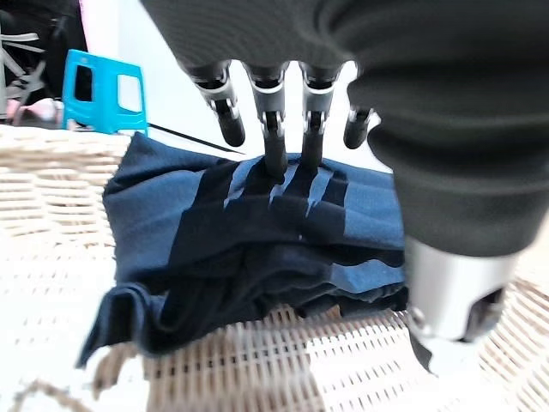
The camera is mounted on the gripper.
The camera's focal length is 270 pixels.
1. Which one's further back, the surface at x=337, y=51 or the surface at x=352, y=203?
the surface at x=352, y=203
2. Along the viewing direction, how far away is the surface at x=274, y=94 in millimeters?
roughly 126 millimetres
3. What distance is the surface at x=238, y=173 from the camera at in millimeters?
roughly 151 millimetres
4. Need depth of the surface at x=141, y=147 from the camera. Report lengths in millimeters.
roughly 146 millimetres
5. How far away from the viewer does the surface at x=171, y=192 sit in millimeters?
roughly 140 millimetres
